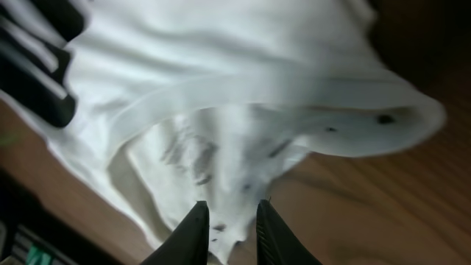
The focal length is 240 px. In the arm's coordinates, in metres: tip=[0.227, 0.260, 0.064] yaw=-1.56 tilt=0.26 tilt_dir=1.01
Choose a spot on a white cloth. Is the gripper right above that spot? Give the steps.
White cloth: pixel (223, 87)
Going straight down, the gripper lands at: (256, 154)
Offset right in the picture ≈ -0.022 m
Offset up in the picture ≈ 0.044 m
Picture right, in the arm's axes = (cos(yaw), sin(yaw)) = (cos(-1.56), sin(-1.56)) = (0.011, -1.000)
Picture up, in the arm's axes = (-sin(yaw), cos(yaw)) = (1.000, 0.011)
Move = offset right × picture right + offset up × picture up = -0.022 × (0.011, -1.000) + 0.044 × (1.000, 0.011) = (0.044, 0.022) m
Goal = tip + move = (0.227, 0.260) + (0.044, 0.022) = (0.271, 0.282) m
Length of the move = √(0.044² + 0.022²) = 0.049 m
Lined up (within 0.02 m)? 0.049 ≥ 0.02, so no
